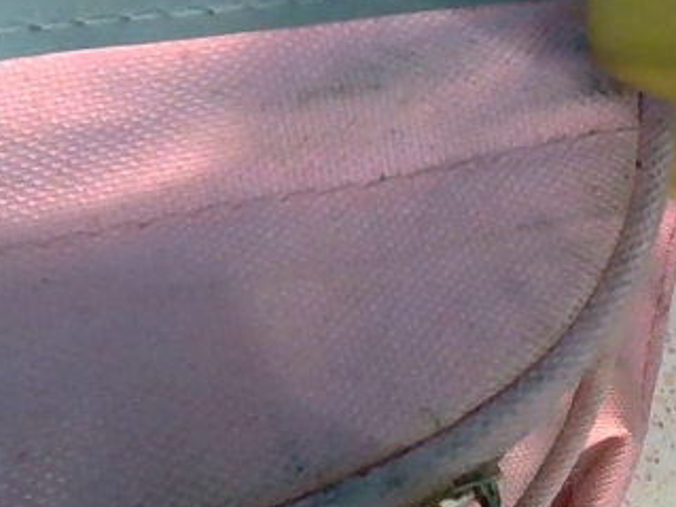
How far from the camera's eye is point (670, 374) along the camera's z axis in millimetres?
232

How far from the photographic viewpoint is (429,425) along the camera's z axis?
0.279ft

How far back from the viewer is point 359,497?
8.0 cm

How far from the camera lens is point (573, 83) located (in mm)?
98

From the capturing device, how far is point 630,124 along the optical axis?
99 mm

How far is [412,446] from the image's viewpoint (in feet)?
0.275

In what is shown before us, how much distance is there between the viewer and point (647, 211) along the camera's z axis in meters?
0.094
